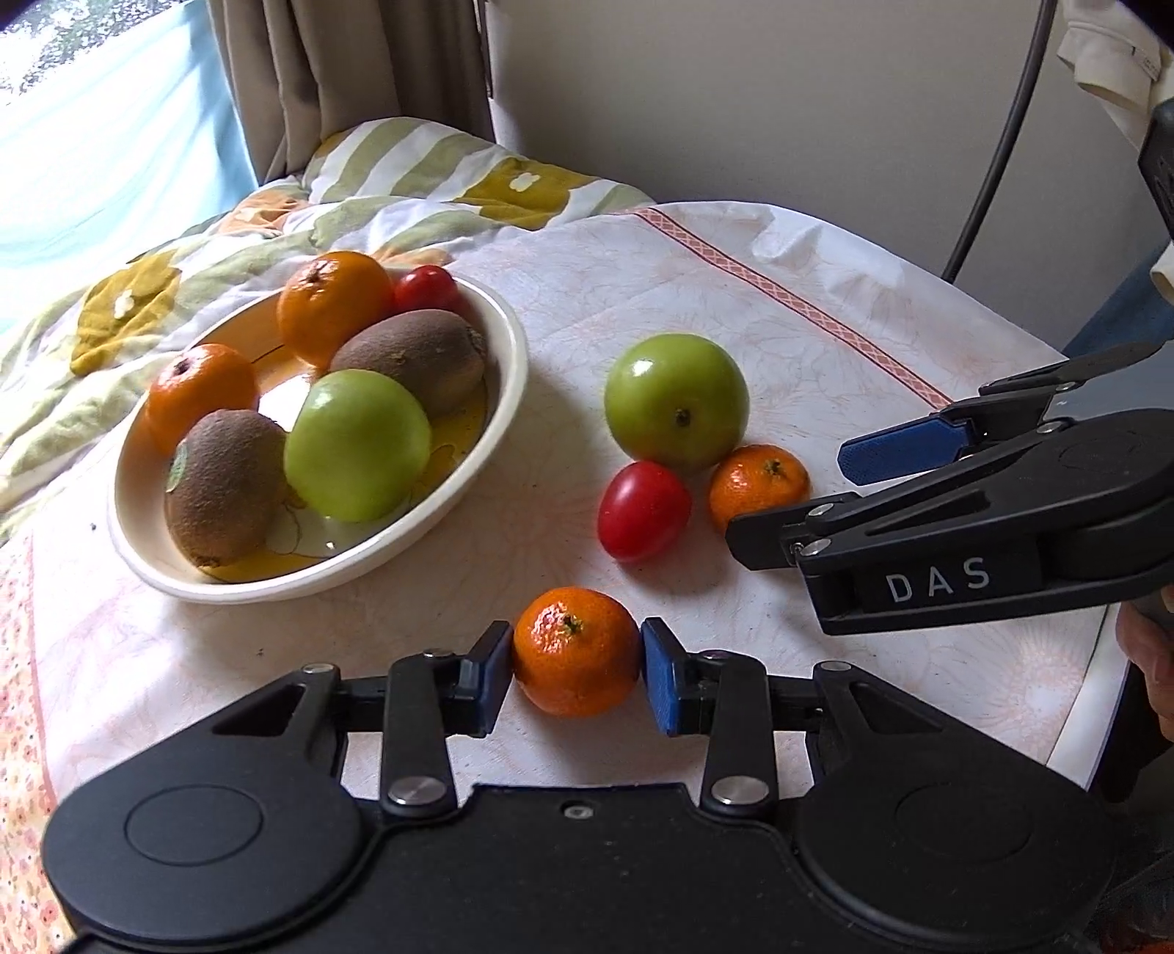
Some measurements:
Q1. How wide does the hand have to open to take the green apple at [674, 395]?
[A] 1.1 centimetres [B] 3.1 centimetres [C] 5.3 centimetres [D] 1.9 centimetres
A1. [C] 5.3 centimetres

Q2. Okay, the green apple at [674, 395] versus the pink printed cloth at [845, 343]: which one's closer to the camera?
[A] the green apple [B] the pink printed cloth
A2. [A] the green apple

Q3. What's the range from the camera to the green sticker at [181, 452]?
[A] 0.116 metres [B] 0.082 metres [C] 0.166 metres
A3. [C] 0.166 metres

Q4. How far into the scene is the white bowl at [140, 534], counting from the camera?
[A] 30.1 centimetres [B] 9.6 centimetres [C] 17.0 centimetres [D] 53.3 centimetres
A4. [C] 17.0 centimetres

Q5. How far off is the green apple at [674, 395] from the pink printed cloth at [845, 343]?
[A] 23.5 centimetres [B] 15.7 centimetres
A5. [B] 15.7 centimetres

